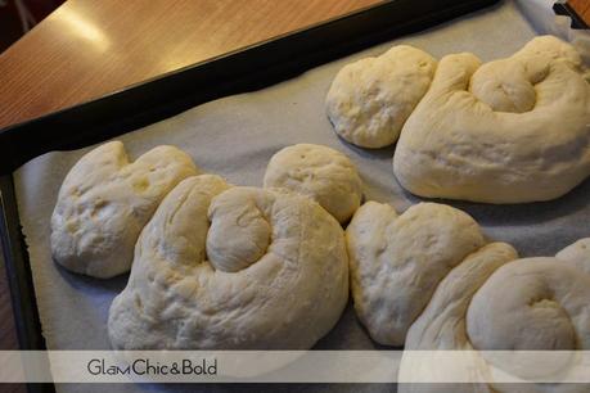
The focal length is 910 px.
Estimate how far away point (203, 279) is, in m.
0.477
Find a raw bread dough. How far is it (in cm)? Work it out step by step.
Position in the image: (232, 272)
Edge pixels: (113, 301), (345, 252)
Size in pixels = √((345 - 113)² + (301 - 252)²) = 237 px
Real size ≈ 12.5 cm
Depth = focal length · real size / size in pixels = 910 · 12.5 / 237 = 48.0 cm
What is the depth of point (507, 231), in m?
0.518
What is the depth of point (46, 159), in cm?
57.7
